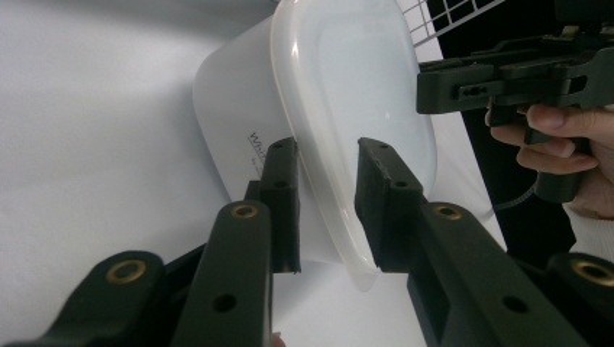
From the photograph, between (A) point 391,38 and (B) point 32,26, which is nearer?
(B) point 32,26

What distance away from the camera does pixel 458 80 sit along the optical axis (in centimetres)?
16.4

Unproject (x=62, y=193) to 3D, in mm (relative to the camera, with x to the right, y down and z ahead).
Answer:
(-81, 7, 103)

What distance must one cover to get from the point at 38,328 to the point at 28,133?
0.06 metres

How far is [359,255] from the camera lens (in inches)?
4.34

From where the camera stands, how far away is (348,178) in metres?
0.11

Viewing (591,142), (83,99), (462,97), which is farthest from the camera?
(591,142)

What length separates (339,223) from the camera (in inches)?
4.26

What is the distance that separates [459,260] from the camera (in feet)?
0.19

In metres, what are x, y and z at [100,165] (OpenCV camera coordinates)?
(-0.075, -0.003, 0.114)

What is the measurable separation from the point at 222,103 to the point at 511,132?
7.74 inches

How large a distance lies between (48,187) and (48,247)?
0.02 metres

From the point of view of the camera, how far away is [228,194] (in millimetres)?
151

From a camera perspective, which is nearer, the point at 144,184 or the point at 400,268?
the point at 400,268

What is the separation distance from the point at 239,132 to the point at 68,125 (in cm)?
5.9

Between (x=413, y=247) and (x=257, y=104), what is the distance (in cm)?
7.2

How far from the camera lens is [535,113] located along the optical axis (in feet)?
0.54

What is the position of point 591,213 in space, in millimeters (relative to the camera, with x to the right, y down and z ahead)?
(211, 30, 230)

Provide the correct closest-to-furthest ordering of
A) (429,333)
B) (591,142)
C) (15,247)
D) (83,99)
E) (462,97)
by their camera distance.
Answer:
1. (429,333)
2. (15,247)
3. (83,99)
4. (462,97)
5. (591,142)

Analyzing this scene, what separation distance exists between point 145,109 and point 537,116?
19.3 centimetres

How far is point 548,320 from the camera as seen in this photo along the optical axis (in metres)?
0.05

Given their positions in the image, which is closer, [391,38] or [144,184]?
[144,184]

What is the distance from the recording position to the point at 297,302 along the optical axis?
16.5 centimetres
